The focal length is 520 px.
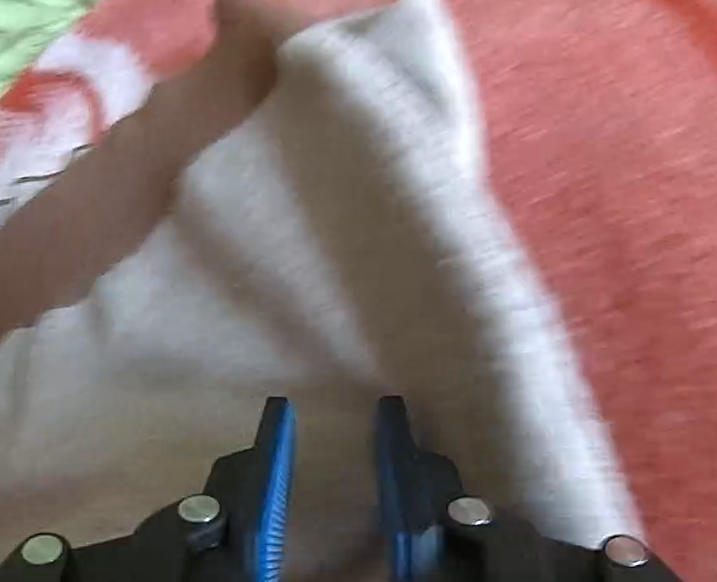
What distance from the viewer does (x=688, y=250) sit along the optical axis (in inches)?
4.60

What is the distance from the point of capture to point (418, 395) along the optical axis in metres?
0.112

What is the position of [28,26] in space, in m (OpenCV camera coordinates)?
(-0.227, -0.184, 0.272)

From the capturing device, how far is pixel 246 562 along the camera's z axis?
71 millimetres

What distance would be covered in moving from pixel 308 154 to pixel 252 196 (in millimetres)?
22

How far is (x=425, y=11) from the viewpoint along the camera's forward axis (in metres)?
0.157

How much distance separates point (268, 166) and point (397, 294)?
6.4cm

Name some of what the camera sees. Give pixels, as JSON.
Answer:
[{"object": "brown sleeve", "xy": [103, 197]}]

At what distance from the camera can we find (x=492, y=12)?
168 mm

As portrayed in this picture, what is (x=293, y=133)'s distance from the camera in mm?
154

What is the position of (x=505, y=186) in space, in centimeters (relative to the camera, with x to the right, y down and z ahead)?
(4.4, -3.1, 14.9)

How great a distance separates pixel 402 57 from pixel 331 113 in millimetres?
32

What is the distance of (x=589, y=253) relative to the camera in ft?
0.432

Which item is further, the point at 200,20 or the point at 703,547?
the point at 200,20

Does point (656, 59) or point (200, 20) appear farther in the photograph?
point (200, 20)

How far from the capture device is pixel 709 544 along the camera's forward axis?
87 mm

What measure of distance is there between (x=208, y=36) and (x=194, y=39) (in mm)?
11

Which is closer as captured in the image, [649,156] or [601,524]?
[601,524]
